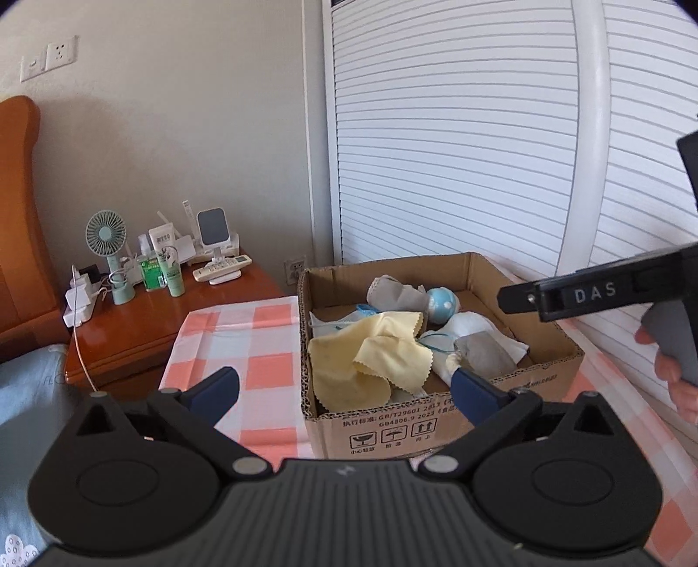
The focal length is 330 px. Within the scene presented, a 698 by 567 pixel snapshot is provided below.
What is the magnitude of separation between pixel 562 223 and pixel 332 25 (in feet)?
2.735

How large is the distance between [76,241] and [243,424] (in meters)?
0.772

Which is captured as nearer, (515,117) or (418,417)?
(418,417)

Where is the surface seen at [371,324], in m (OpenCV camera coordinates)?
(0.028, 0.035, 0.347)

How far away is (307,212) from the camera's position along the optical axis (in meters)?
1.049

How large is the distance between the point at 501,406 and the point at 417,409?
0.454ft

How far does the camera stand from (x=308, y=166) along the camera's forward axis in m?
0.979

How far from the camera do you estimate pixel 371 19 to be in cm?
60.3

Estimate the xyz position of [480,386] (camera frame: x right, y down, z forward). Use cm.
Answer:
(4.9, 3.4, 10.7)

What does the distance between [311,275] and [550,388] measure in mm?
315

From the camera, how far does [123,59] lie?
0.527 meters

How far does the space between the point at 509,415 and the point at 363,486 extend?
0.047 m

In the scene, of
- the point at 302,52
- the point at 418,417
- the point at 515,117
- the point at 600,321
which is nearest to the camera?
the point at 418,417

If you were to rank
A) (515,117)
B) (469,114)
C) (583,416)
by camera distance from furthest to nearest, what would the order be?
1. (469,114)
2. (515,117)
3. (583,416)

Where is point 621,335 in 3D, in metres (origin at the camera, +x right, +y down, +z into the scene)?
(0.422, 0.066, 0.361)

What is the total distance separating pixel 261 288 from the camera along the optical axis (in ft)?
2.145

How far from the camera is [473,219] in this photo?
609 millimetres

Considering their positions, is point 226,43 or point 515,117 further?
point 226,43

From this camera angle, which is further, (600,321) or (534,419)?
(600,321)

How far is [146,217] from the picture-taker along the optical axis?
76.1 cm

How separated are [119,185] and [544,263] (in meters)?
0.997

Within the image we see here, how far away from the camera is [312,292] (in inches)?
17.25

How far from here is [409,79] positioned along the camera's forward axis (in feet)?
1.976
